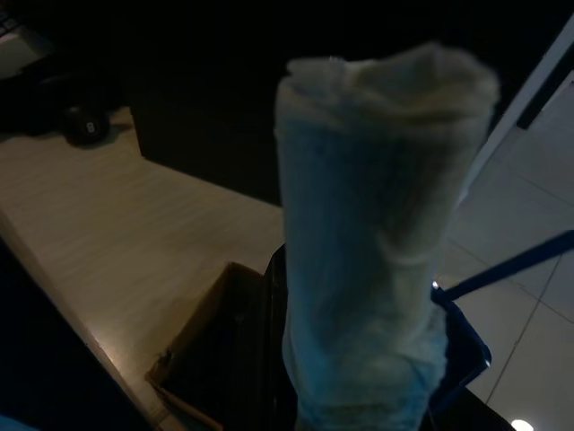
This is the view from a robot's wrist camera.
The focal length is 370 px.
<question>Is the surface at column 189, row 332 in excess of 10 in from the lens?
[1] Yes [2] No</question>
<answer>1</answer>
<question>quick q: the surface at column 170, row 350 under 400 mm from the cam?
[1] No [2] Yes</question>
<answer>1</answer>
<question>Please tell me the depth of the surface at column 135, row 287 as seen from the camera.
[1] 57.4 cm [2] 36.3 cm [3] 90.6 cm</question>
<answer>3</answer>
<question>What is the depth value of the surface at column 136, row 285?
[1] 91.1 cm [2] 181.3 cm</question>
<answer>1</answer>
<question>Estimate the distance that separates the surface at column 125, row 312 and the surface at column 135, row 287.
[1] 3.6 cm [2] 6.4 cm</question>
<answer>2</answer>
